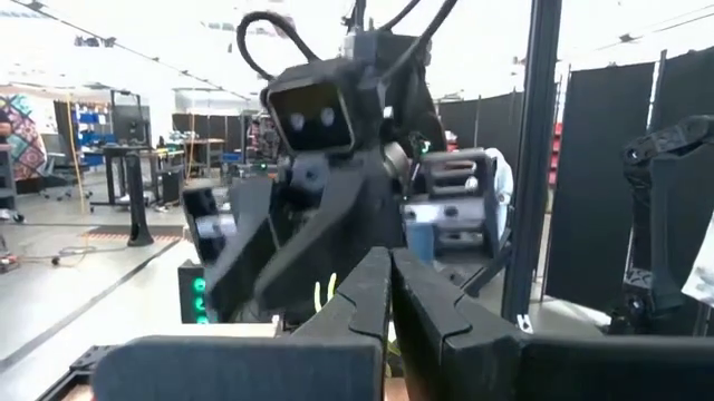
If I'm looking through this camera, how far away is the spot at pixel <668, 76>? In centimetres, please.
210.1cm

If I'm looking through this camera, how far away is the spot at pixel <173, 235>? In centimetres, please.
422.7cm

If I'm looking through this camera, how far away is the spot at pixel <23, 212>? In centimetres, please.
480.0cm

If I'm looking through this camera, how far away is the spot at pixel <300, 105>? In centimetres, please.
19.8cm

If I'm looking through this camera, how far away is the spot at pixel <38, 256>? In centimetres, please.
344.7cm

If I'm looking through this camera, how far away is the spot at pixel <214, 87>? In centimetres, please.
519.0cm

